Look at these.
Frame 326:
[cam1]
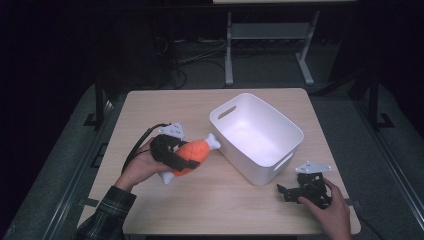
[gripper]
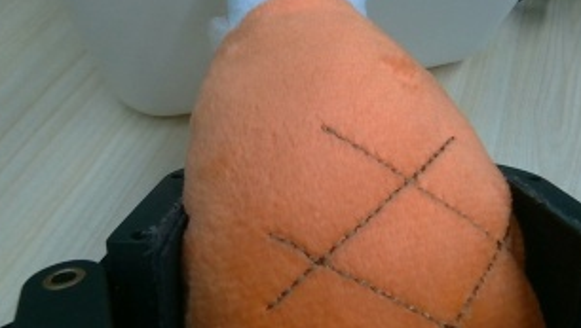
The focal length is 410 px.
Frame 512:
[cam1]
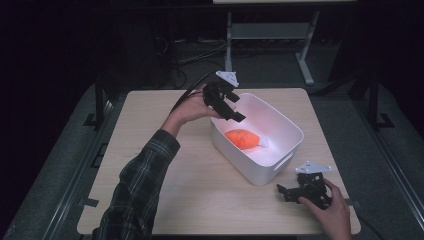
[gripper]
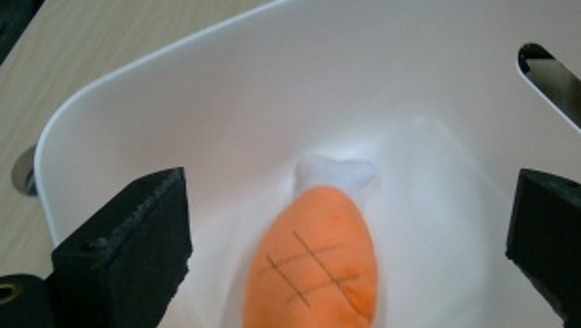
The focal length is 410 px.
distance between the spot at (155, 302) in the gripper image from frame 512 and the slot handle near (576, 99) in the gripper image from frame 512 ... 34.6 cm.
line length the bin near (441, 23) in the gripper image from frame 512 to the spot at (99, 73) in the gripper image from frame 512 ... 28.6 cm.
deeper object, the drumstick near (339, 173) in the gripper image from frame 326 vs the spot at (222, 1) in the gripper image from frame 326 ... The spot at (222, 1) in the gripper image from frame 326.
